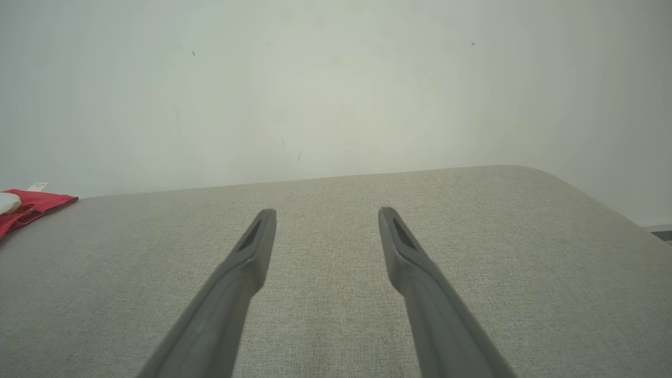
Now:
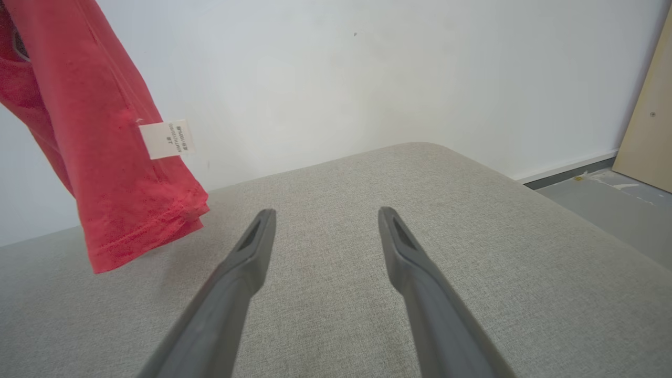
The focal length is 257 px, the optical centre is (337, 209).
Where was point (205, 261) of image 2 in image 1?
[311, 248]
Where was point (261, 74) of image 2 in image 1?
[369, 75]
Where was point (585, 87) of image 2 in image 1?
out of view
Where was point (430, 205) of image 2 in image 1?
[551, 238]
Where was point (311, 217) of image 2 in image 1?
[414, 225]
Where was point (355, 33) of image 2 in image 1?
[474, 43]
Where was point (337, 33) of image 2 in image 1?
[455, 42]
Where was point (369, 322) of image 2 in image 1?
hidden
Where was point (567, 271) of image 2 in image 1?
out of view
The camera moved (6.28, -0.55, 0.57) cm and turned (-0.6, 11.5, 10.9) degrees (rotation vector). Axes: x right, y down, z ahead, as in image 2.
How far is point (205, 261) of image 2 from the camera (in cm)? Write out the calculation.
Match in image 1: (311, 248)
Lens distortion: small
Without the rotation = (311, 248) rotated by (0.6, -11.5, -10.9) degrees = (266, 256)
Shift in x = 266 − 205 = 61 px
Pixels from centre = 266 − 337 = -71 px
Depth = (focal length × move right − pixels from centre × move ahead) / shift = (257 × 6.28 − (-71) × 0.57) / 61 = (1613.96 − (-40.47)) / 61 = 1654.43 / 61 = 27.1 cm
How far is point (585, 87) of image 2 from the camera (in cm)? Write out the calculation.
Match in image 1: out of view, so can't triangulate
Estimated depth ≈ 68.3 cm
